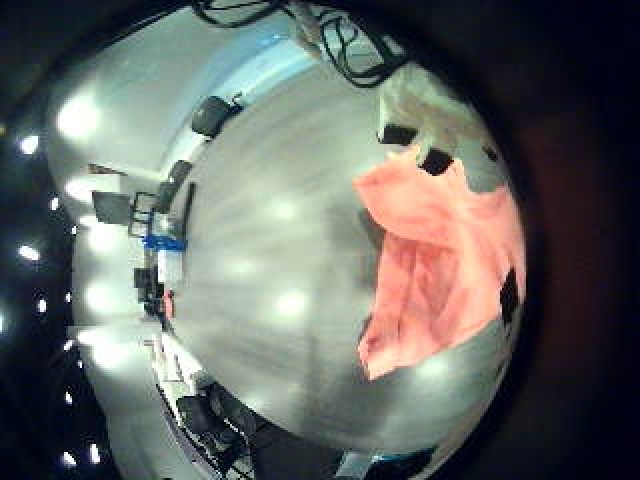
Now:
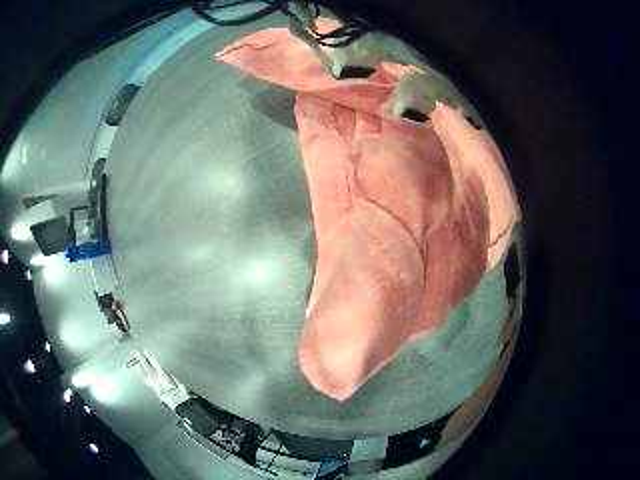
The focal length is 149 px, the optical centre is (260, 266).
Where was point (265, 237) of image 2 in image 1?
[347, 299]
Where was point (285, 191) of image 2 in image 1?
[364, 280]
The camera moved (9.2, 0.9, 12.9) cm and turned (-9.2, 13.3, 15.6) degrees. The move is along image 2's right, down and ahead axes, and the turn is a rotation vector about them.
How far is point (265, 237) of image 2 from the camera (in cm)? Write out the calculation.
Same point in image 1: (347, 299)
Lens distortion: too large to triangulate
Estimated depth ≈ 13.2 cm
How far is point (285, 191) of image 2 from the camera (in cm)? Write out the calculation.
Same point in image 1: (364, 280)
Lens distortion: too large to triangulate
Estimated depth ≈ 11.4 cm
